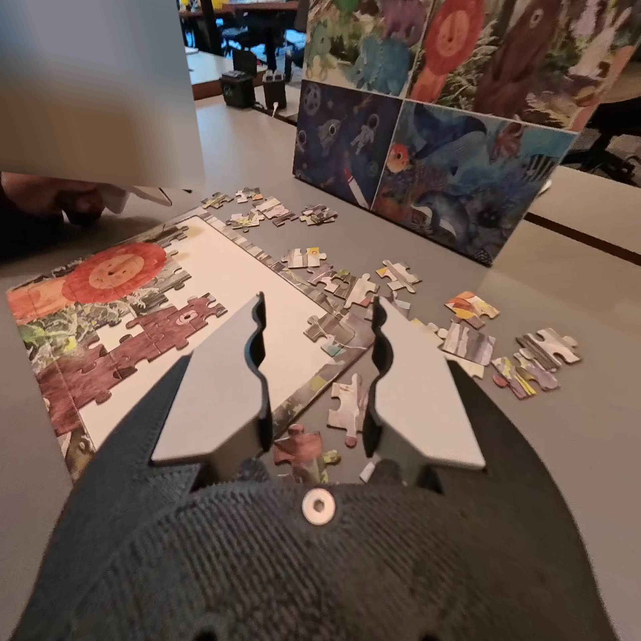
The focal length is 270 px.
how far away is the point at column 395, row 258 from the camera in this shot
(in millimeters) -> Around 283mm
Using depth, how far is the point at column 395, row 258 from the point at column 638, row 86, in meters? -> Around 0.202m
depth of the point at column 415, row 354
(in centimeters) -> Around 9.2cm
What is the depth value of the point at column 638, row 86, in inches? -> Around 7.6in
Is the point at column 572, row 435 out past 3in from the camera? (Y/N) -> Y
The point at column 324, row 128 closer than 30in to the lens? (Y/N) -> Y
